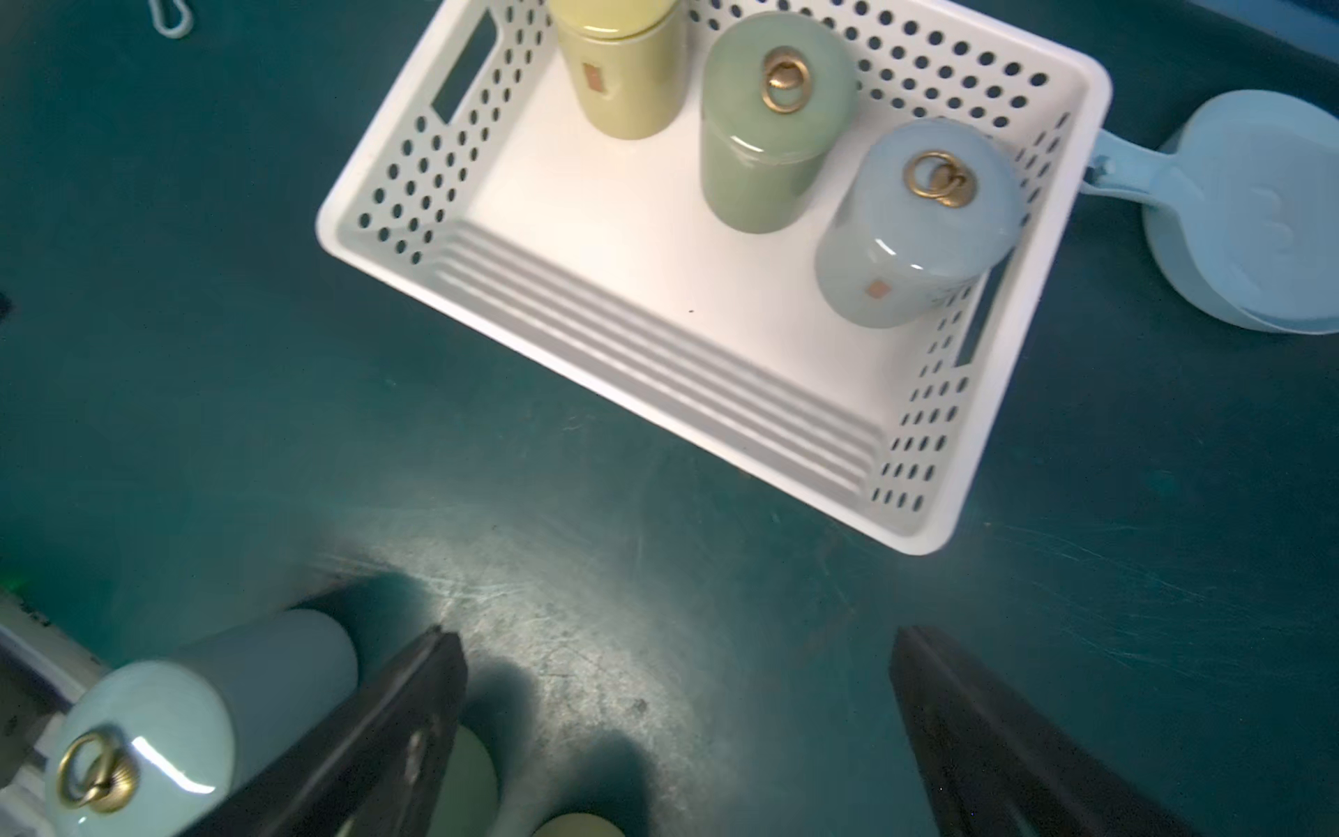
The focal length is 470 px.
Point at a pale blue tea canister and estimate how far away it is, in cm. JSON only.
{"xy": [927, 222], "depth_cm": 22.6}
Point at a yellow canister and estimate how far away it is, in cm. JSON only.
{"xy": [621, 39], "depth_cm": 25.0}
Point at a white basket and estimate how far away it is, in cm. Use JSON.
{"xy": [551, 231], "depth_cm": 32.3}
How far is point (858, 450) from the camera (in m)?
0.30
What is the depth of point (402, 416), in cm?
31.0
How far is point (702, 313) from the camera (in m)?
0.31
